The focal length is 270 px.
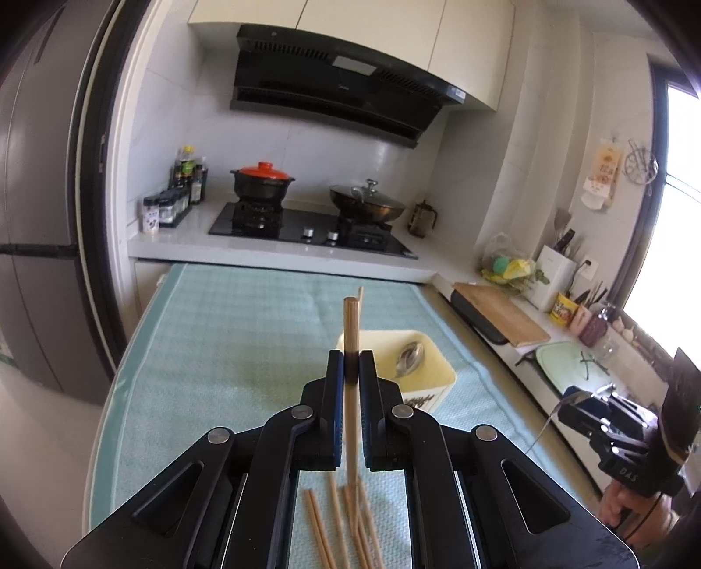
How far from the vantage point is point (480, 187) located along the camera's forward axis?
3.297 ft

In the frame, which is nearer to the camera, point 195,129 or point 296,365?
point 296,365

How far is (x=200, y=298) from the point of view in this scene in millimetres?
569

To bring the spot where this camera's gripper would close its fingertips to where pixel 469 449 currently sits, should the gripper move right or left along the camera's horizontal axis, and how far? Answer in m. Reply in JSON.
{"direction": "right", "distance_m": 0.034}

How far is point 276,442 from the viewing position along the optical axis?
59mm

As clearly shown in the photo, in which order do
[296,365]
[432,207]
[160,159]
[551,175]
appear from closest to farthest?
[296,365] → [160,159] → [551,175] → [432,207]

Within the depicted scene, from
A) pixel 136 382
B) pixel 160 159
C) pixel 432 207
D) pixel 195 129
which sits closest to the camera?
pixel 136 382

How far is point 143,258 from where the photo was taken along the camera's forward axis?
0.638 m

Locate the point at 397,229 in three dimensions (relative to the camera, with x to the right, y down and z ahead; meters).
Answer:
(0.256, -0.317, 1.379)

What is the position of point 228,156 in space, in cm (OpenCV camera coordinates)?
(-54.2, -60.5, 103.2)

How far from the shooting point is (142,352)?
1.251ft

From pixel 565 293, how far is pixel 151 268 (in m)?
1.538

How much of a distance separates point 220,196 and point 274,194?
1.333 ft

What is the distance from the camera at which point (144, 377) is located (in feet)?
1.116

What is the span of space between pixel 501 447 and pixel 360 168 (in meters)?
1.352

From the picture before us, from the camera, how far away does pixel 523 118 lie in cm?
78.6

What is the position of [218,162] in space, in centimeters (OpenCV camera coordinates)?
(-58.7, -57.8, 103.2)

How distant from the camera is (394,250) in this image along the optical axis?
101.9cm

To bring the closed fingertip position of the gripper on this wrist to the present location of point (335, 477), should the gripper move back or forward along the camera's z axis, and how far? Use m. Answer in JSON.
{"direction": "forward", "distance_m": 0.176}

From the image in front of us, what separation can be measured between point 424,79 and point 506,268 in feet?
2.611

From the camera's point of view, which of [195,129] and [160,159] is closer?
[160,159]

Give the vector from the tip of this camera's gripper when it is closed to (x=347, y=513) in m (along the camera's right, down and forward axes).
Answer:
(-0.001, 0.251, 0.128)

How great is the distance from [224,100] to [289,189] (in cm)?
55.0

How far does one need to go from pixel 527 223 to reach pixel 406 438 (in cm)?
121.5

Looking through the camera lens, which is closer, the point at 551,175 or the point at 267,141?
the point at 551,175

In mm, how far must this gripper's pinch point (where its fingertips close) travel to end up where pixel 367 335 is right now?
288

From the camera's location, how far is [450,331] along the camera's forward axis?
72.5 centimetres
